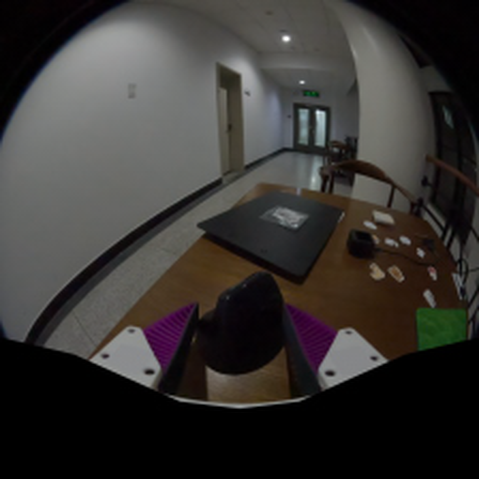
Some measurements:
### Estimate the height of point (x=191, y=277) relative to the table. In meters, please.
0.000 m

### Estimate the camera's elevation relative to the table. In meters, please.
0.198 m

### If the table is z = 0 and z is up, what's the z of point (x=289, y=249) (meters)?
0.015 m

